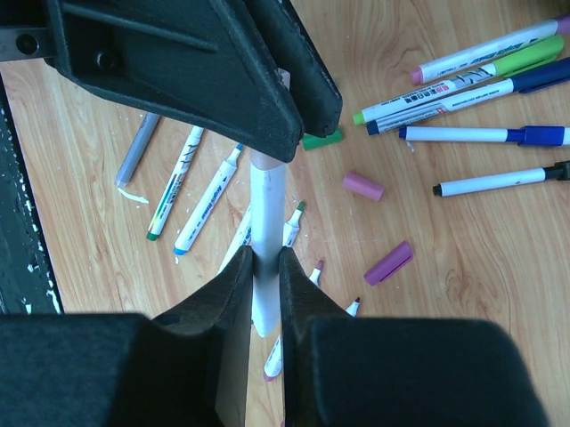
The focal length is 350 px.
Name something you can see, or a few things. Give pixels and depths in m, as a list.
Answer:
- purple cap [363, 185]: 0.261 m
- white marker barrel [267, 196]: 0.122 m

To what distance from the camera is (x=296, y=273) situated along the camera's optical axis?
0.112 meters

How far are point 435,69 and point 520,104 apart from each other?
0.065 m

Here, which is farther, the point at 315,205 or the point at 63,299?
the point at 63,299

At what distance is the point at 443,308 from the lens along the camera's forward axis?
0.863 ft

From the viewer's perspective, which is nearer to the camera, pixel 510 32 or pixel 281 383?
pixel 510 32

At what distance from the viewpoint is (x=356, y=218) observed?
0.273 meters

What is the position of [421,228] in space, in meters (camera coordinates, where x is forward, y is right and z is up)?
(0.262, 0.106, -0.013)

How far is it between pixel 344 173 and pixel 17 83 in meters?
0.330

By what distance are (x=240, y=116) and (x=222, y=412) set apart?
0.254 feet

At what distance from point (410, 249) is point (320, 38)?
6.95 inches

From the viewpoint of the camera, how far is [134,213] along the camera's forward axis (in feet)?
1.041

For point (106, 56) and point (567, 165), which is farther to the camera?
point (567, 165)

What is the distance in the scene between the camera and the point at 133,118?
0.311 m

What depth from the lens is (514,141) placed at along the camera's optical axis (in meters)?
0.240

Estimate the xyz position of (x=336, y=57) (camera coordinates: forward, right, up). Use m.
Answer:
(0.268, 0.042, 0.120)

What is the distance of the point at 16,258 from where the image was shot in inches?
13.85

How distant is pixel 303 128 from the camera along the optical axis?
9.9cm
